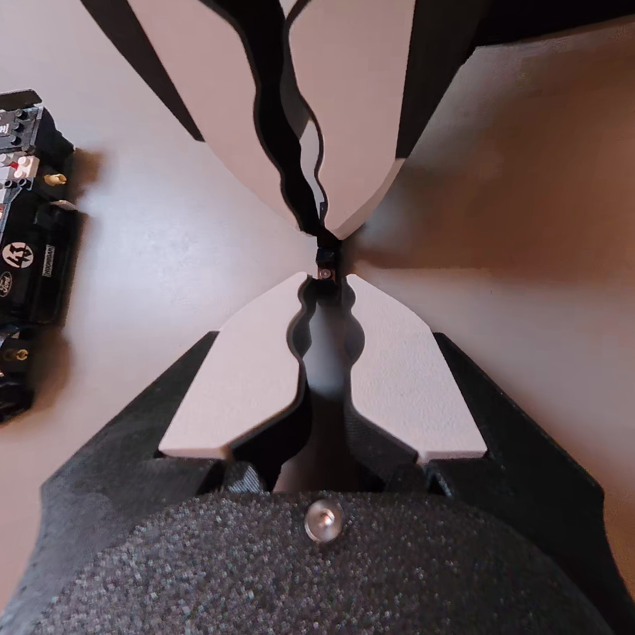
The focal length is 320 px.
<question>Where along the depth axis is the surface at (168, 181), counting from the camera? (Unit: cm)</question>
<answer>17.8 centimetres.</answer>
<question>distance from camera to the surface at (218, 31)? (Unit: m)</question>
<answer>0.070 metres.</answer>
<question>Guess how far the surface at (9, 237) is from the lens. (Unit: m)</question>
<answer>0.158 metres.</answer>
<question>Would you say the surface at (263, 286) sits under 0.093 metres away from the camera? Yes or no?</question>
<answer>No.</answer>
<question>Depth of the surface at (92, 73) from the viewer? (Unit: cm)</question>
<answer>20.6 centimetres.</answer>
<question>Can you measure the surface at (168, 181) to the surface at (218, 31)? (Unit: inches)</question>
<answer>4.9 inches.</answer>
